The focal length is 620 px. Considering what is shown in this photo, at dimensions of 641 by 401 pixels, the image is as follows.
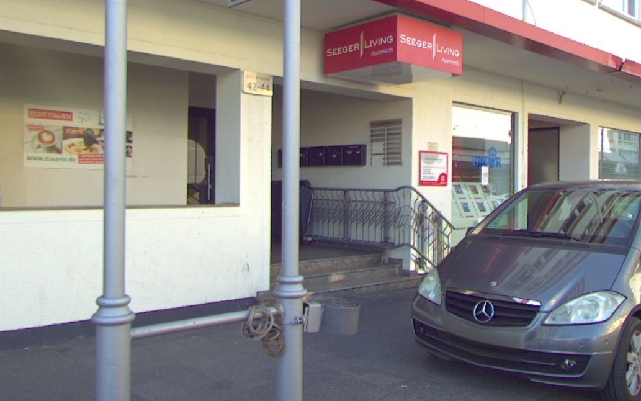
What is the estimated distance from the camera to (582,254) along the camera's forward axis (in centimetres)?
456

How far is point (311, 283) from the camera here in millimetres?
7994

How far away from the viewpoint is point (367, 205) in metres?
9.60

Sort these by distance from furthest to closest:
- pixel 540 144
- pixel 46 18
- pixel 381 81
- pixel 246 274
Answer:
pixel 540 144, pixel 381 81, pixel 246 274, pixel 46 18

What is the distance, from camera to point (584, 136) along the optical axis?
43.3ft

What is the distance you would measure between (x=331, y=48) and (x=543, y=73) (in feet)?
16.3

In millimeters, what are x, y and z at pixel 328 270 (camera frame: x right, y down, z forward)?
(106, 896, 8168)

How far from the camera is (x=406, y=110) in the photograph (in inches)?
358

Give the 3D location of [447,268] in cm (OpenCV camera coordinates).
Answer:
(106, 55, 514)

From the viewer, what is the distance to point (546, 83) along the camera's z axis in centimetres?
1168

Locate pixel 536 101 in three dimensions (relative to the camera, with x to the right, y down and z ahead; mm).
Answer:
(4010, -1773, 11395)

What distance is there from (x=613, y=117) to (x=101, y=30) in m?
11.6

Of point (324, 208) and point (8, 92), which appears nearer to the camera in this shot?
point (8, 92)

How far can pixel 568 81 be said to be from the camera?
38.0ft

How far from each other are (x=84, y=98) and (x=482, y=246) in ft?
17.5

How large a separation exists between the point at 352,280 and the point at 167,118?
10.6 m

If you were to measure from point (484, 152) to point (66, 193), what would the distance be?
6590 mm

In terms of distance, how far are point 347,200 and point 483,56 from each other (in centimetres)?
299

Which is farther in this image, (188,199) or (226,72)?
(188,199)

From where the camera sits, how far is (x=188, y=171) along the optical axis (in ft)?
29.1

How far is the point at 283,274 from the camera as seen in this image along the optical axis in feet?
25.8

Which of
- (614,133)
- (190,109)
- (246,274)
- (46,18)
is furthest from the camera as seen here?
(614,133)

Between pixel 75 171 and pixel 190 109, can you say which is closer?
pixel 75 171
